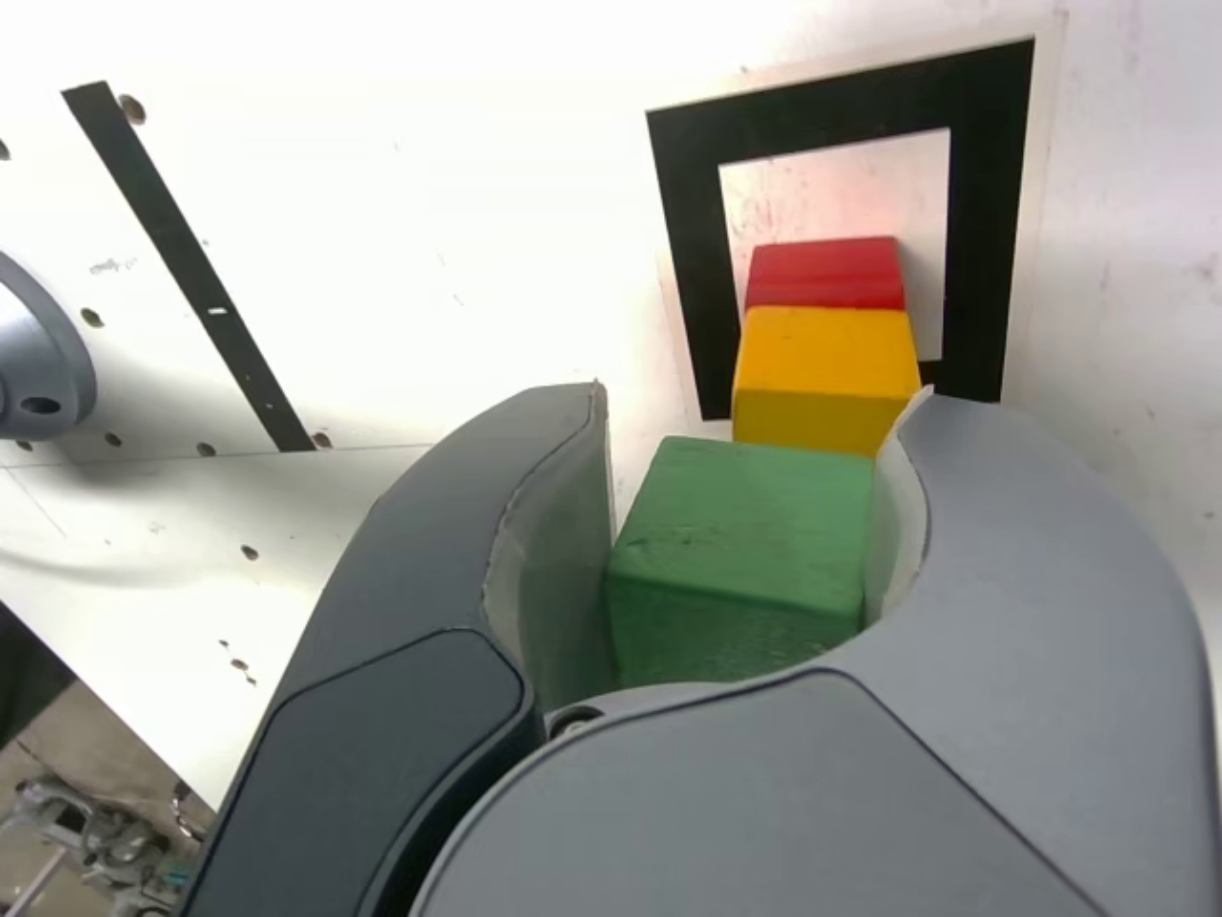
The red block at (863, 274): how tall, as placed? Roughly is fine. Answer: 4 cm.
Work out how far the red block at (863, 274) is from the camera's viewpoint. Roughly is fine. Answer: 20 cm.
